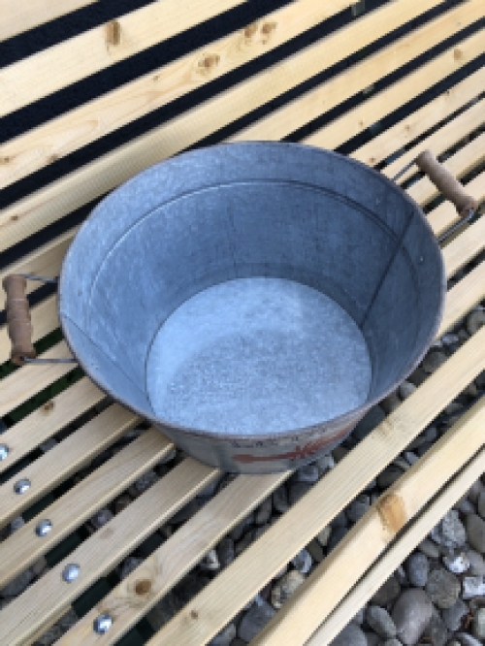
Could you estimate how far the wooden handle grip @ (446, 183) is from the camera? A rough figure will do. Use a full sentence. As far as I can tell, the wooden handle grip @ (446, 183) is 85 cm from the camera.
